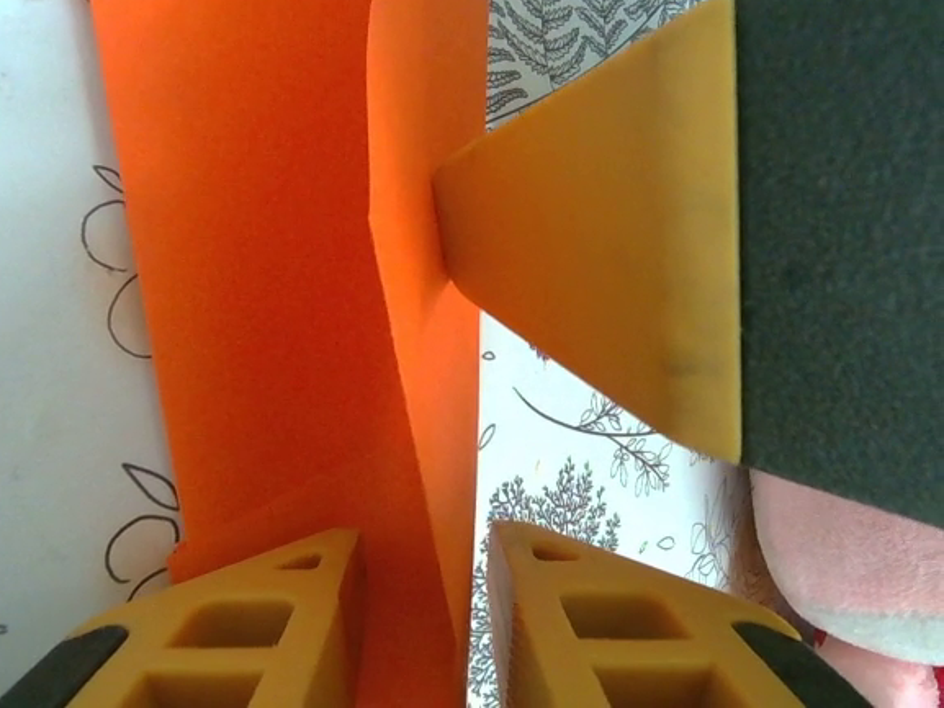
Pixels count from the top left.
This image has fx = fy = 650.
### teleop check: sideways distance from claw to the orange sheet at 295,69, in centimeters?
left 1.8 centimeters

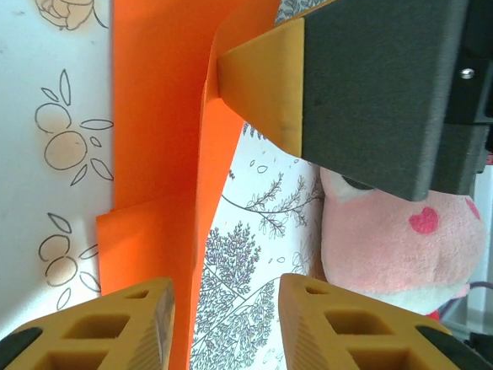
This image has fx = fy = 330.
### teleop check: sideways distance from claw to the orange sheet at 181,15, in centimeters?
left 1.7 centimeters

